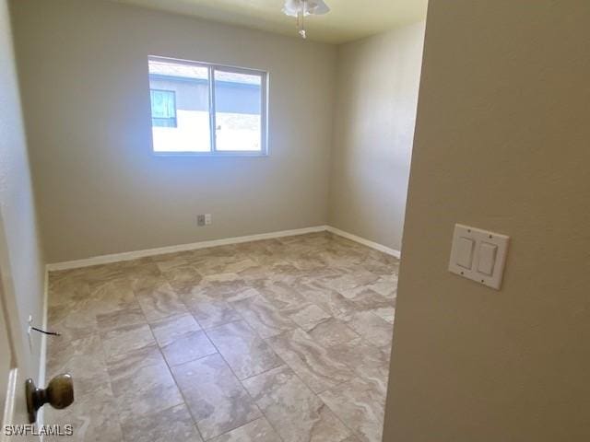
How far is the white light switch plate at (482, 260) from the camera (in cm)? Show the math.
Opposite edges: (450, 250), (505, 263)
True size ≈ 11.6 cm
Size in the image = sqrt((505 - 450)^2 + (263 - 250)^2) = 57 px
Focal length ≈ 340 px
Depth = focal length * true size / size in the image = 340 * 11.6 / 57 = 69.2 cm
